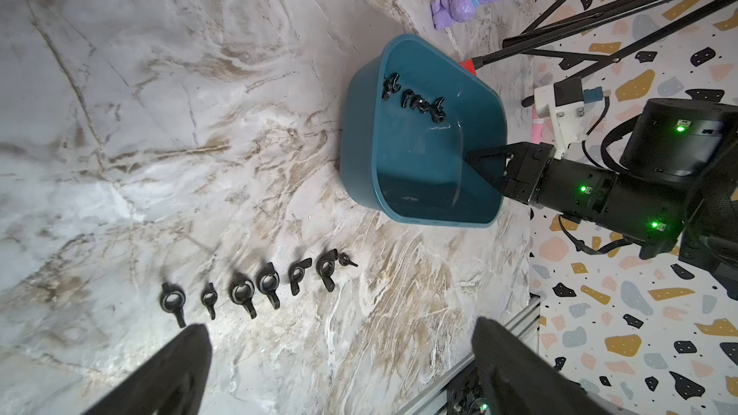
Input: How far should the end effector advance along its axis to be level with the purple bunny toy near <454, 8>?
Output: 346mm
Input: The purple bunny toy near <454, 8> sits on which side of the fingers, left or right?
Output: right
